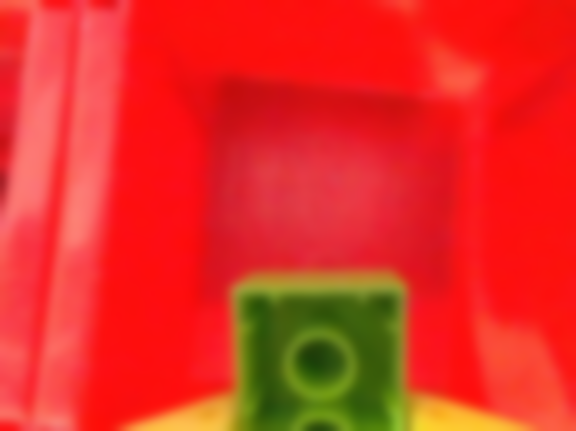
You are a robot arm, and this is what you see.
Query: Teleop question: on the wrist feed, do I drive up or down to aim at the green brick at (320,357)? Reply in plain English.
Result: To line up on the green brick at (320,357), the camera view shows the gripper should go up.
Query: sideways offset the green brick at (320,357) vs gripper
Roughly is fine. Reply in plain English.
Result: Measured sideways from the fingers, the position of the green brick at (320,357) is 1mm to the left.
